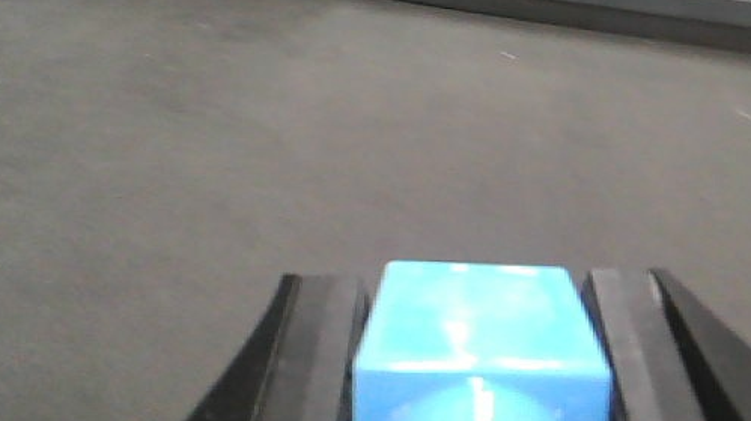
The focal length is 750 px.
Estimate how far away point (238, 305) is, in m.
0.592
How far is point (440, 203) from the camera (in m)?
0.729
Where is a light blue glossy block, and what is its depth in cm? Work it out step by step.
Position in the image: (482, 376)
Edge pixels: (354, 386), (610, 386)
Apparent span = 610 - 354 = 256 px
Actual span ≈ 3.1 cm
Depth = focal length · actual span / apparent span = 750 · 3.1 / 256 = 9.1 cm
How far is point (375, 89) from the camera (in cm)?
90.5
